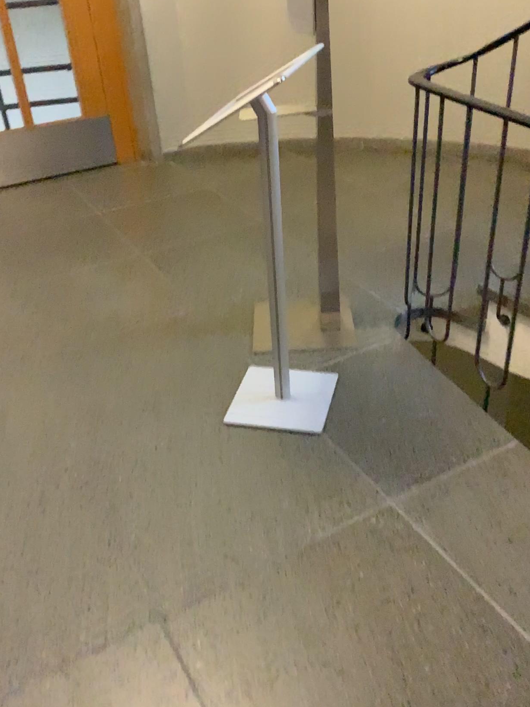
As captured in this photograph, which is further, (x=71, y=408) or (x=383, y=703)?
(x=71, y=408)

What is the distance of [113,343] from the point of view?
2.73 meters

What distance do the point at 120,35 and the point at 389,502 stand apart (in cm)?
351

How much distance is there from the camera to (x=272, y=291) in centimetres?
205

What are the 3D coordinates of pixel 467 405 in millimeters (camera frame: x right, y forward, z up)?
(665, 2258, -171)

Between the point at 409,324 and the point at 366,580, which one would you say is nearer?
the point at 366,580

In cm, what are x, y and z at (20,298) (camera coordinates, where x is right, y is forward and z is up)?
(-111, 313, 25)

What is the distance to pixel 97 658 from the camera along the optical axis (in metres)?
1.57

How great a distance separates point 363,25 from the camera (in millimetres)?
4209

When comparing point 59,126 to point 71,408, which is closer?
point 71,408

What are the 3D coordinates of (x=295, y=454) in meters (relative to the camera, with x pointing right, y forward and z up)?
(0.09, 2.11, -0.31)

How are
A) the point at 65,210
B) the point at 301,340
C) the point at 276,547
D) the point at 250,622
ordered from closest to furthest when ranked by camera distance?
the point at 250,622 → the point at 276,547 → the point at 301,340 → the point at 65,210

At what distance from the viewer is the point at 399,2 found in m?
4.07

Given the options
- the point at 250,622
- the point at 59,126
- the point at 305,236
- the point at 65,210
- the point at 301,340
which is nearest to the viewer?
the point at 250,622

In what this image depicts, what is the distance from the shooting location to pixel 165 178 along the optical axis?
4457mm

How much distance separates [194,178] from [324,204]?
7.15 feet

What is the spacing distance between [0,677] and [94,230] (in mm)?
2658

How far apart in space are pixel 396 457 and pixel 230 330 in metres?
0.96

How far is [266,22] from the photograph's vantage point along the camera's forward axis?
4245 millimetres

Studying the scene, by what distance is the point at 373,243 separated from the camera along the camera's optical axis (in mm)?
3384

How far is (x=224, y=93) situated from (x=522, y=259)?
2.99 meters

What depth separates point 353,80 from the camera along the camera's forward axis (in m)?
4.45

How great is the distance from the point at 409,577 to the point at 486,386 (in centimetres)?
79
